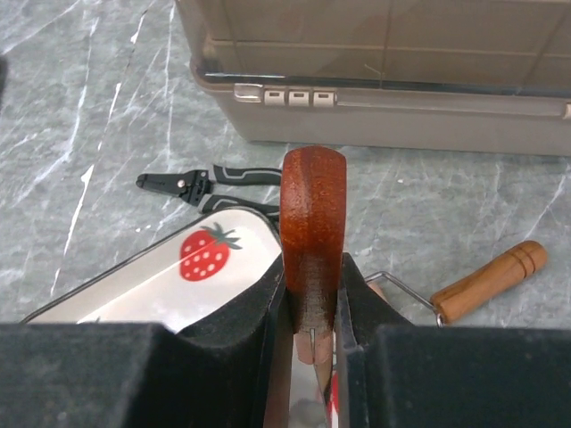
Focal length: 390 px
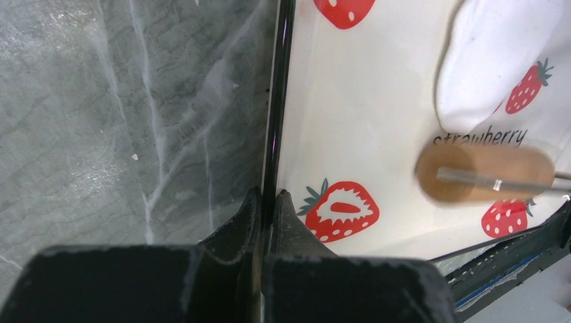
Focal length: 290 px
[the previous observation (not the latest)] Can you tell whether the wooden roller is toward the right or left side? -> right
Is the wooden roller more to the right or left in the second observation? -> right
